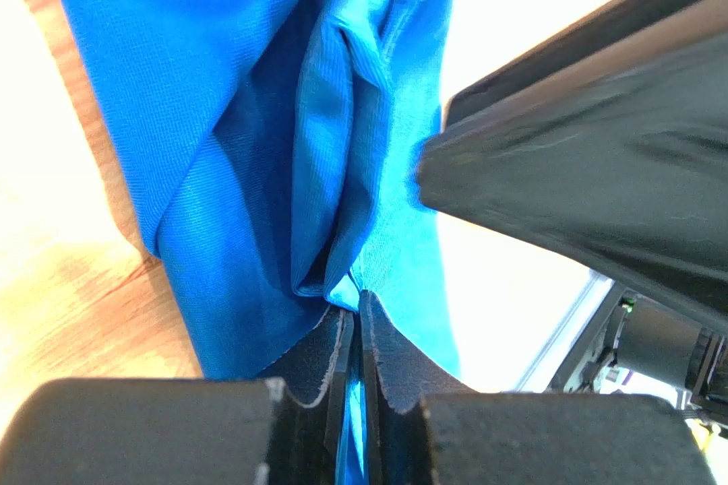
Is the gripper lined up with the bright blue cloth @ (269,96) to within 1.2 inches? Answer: No
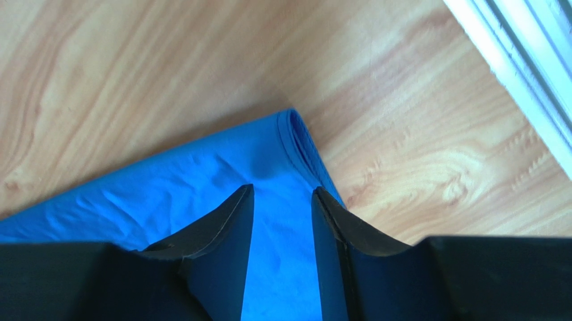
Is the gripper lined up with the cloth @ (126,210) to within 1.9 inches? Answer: No
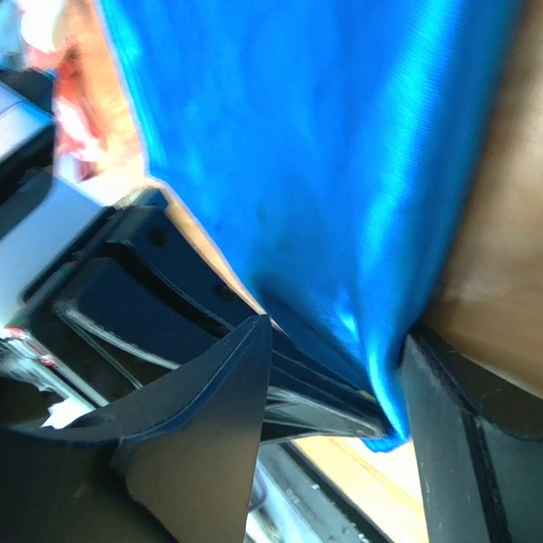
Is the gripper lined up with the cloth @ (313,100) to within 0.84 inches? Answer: No
